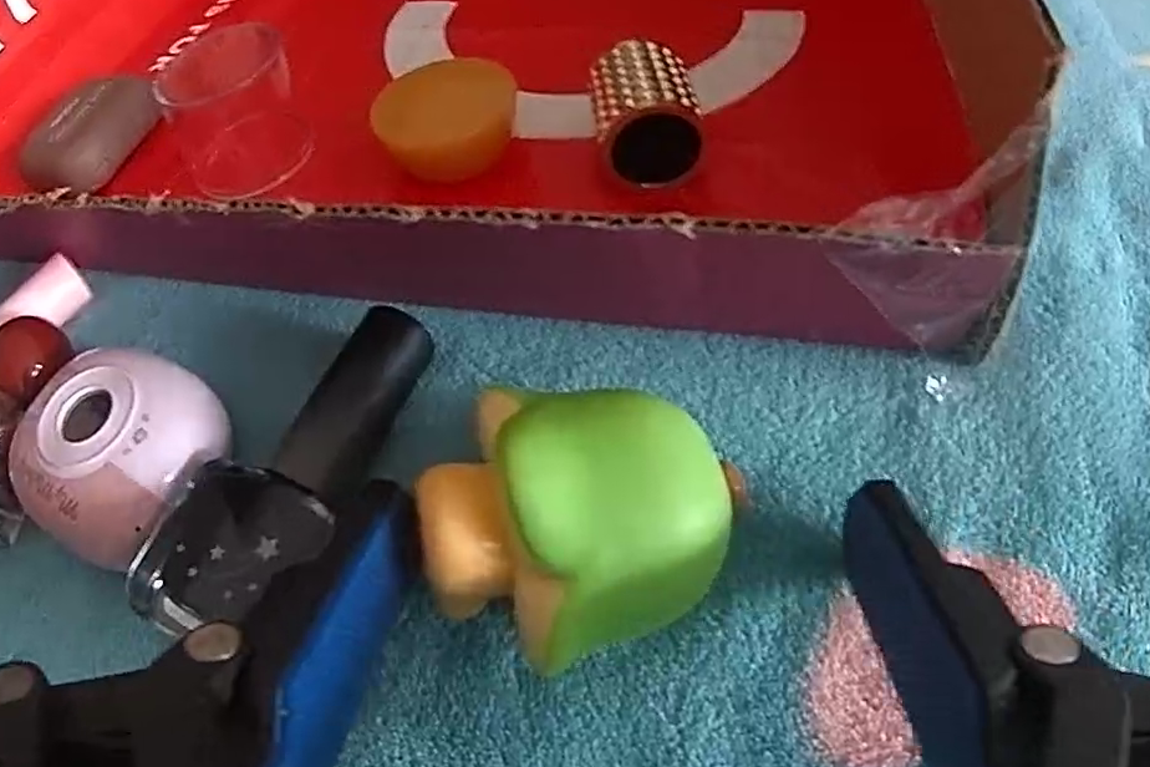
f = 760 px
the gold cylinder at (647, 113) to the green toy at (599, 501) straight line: 9.2 cm
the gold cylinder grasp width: 2.3 cm
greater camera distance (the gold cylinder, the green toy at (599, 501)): The gold cylinder
